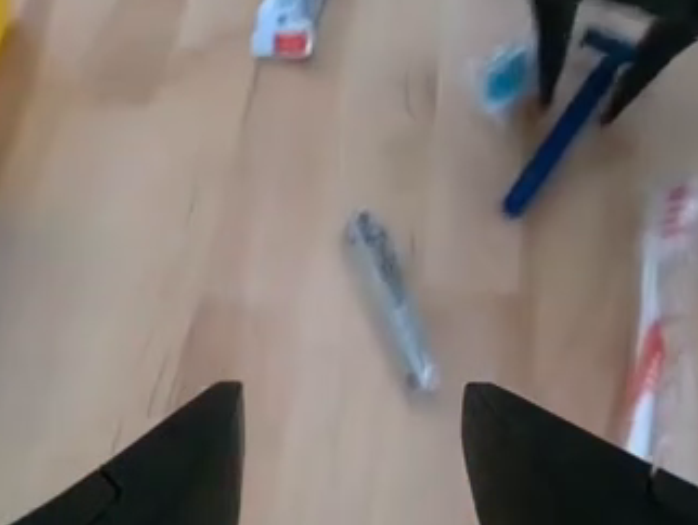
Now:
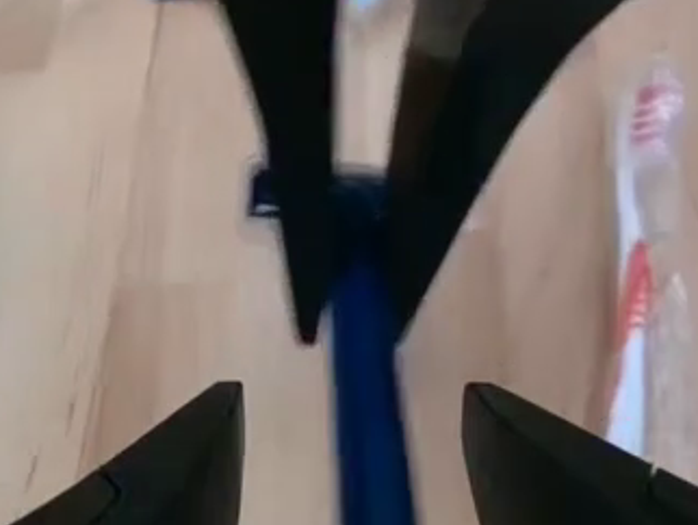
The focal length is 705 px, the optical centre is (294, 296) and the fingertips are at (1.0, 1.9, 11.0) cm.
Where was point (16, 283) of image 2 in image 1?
[112, 287]
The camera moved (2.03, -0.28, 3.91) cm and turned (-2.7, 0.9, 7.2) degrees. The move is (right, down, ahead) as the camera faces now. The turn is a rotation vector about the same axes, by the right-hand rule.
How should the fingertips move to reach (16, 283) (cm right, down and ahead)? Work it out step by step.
Same point in image 1: (112, 287)
Lens distortion: small
Without the rotation = (112, 287) rotated by (2.7, -0.9, -7.2) degrees = (98, 277)
Disparity in x = 98 - 16 = 82 px
Pixels from centre = 98 - 294 = -196 px
Depth = (focal length · move right - pixels from centre · move ahead) / disparity = (705 · 2.03 - (-196) · 3.91) / 82 = (1431.15 - (-766.36)) / 82 = 2197.51 / 82 = 26.8 cm
Right of the camera = (x - centre x) · depth / focal length = (16 - 294) · 26.8 / 705 = -10.6 cm
Down from the camera = (y - centre y) · depth / focal length = (283 - 296) · 26.8 / 705 = -0.5 cm
Offset = (right, down, depth) - fingertips = (-10.6, -0.5, 26.8) - (1.0, 1.9, 11.0) = (-11.6, -2.4, 15.8) cm
Between the fingers? no
